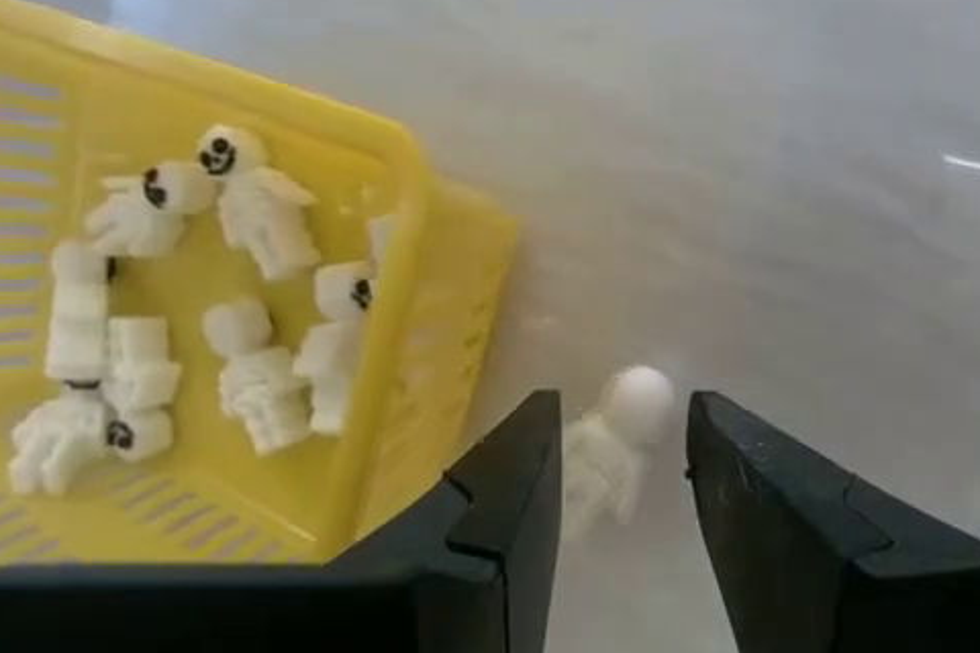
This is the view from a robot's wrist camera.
Would you say the yellow basket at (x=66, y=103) is less than 10 centimetres from the gripper's fingertips? (Y/N)
N
